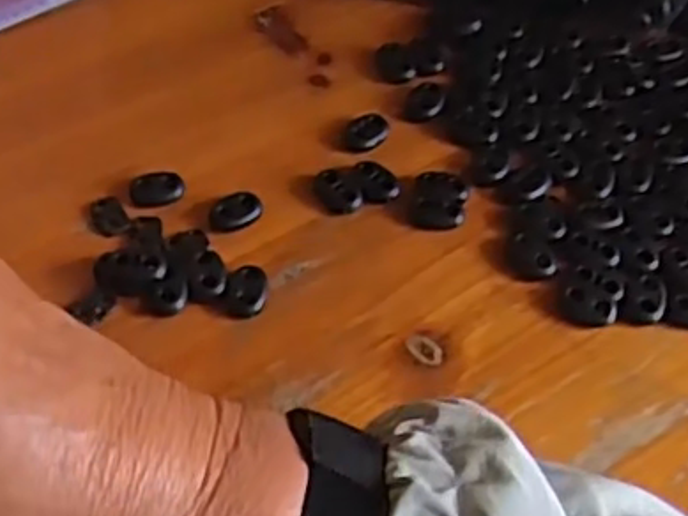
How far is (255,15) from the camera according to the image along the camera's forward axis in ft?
1.525

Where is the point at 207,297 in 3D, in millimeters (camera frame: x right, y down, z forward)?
(-51, 15, 369)

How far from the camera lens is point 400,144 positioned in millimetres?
424

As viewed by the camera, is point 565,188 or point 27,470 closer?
point 27,470

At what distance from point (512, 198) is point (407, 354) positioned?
8.6 cm

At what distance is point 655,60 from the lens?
47.1cm

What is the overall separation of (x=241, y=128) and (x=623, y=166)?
0.161m

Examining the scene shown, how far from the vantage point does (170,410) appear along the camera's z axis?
244 mm

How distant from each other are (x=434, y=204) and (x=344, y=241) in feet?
0.134

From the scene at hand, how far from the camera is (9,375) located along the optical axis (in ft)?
0.714

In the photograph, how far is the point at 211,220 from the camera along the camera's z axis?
391mm

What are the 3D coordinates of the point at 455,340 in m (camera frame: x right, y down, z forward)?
(0.041, 0.031, 0.376)

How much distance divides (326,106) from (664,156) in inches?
5.65

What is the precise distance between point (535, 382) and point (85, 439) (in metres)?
0.195

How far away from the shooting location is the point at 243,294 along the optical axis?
36.8 cm

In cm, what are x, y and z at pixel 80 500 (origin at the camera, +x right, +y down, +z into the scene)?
(-6.0, 5.5, 22.1)

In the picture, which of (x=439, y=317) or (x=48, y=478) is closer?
(x=48, y=478)

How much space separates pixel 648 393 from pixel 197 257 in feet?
0.570

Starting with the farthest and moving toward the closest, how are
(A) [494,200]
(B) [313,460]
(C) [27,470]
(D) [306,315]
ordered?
(A) [494,200]
(D) [306,315]
(B) [313,460]
(C) [27,470]

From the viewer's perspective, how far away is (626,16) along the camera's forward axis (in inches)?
18.71

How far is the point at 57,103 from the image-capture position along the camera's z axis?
1.389ft

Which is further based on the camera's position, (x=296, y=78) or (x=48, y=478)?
(x=296, y=78)

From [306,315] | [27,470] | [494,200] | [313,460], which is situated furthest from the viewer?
[494,200]
